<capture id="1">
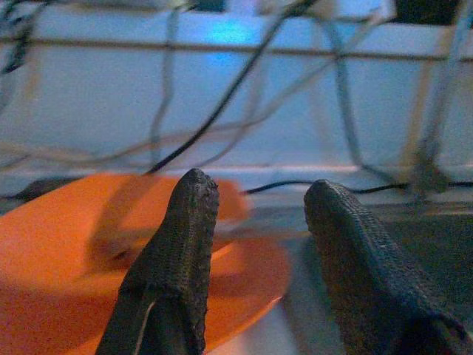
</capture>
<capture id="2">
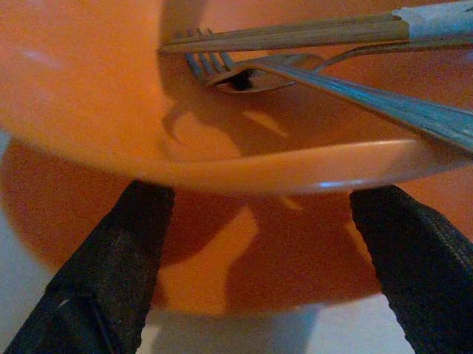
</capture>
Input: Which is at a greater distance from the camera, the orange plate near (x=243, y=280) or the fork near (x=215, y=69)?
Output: fork
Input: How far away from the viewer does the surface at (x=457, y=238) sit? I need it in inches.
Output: 2.5
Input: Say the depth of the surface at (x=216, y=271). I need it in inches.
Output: 3.9
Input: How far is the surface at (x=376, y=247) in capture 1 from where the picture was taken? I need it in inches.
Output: 2.6
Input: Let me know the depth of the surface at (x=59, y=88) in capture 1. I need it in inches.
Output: 14.2
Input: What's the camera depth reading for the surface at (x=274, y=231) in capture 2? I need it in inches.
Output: 4.2
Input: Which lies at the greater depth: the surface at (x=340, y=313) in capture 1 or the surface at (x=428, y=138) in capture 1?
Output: surface at (x=428, y=138) in capture 1
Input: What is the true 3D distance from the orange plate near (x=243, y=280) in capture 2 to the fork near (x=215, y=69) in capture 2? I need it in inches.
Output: 3.7
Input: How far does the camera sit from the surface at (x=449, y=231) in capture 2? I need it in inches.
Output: 2.6
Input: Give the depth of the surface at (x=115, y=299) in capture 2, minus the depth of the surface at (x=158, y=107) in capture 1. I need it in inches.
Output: -12.4
